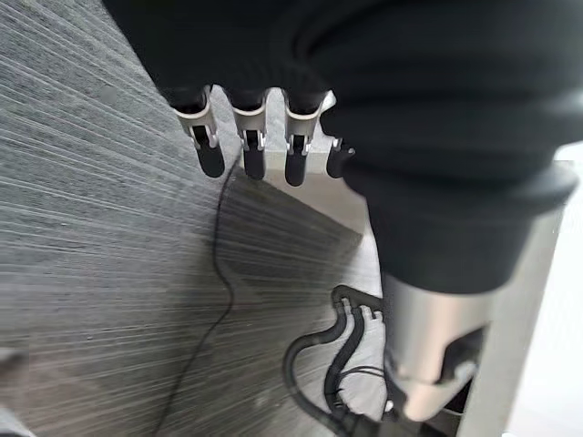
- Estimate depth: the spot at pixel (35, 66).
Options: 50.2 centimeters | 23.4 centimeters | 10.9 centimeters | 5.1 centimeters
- 50.2 centimeters
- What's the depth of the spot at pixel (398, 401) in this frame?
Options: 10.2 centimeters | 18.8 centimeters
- 10.2 centimeters
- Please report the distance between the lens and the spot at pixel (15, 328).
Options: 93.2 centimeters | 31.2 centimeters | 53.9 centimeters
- 53.9 centimeters
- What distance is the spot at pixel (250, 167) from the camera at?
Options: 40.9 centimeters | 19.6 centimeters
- 19.6 centimeters
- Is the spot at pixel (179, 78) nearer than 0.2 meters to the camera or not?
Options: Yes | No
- Yes
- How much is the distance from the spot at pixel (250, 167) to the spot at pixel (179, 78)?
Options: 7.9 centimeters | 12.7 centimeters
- 12.7 centimeters
